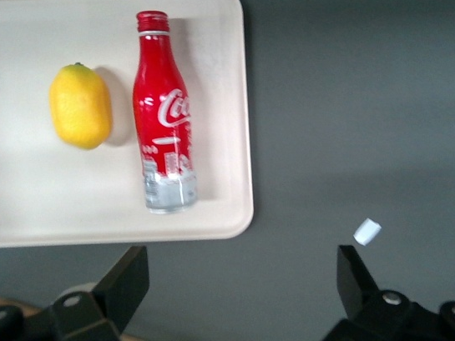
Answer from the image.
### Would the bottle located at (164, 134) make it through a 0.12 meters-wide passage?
yep

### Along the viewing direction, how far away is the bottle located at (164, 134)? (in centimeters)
28.8 centimeters

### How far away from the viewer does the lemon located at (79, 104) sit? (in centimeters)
29.3 centimeters

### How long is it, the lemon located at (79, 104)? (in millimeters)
82 millimeters

